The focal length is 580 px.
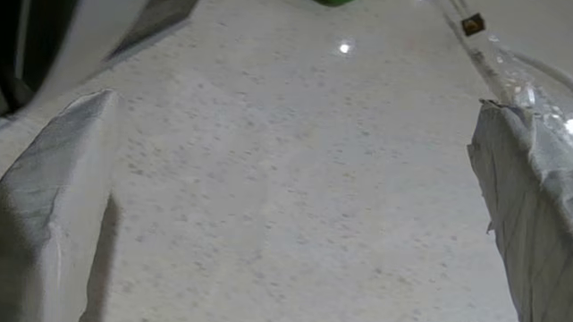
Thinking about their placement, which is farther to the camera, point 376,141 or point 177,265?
point 376,141

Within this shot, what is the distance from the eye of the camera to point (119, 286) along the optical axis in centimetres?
28.2

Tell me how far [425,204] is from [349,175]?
6.4cm

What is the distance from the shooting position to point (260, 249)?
0.333m

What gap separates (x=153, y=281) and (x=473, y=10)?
0.401 m

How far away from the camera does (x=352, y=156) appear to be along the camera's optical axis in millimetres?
402

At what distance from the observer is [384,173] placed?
1.349 feet

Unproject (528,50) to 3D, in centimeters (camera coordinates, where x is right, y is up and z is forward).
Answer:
(23.0, 10.6, 56.1)

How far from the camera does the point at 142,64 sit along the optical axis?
0.346 meters

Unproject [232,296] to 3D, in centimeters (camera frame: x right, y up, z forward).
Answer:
(-2.9, -7.3, 31.1)

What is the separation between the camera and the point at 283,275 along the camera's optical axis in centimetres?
33.4

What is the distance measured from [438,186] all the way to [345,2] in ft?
0.521

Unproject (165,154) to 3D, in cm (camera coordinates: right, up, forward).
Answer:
(-7.0, 0.4, 32.8)

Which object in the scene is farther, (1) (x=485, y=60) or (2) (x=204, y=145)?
(1) (x=485, y=60)

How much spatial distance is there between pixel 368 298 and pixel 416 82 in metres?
0.192

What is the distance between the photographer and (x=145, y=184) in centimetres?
31.4

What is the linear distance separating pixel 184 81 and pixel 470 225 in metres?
0.234

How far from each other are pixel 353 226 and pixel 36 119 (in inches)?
8.02

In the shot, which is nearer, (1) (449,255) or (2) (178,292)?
(2) (178,292)

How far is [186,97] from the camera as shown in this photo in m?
0.353

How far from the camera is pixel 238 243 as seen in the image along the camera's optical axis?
32.7 centimetres
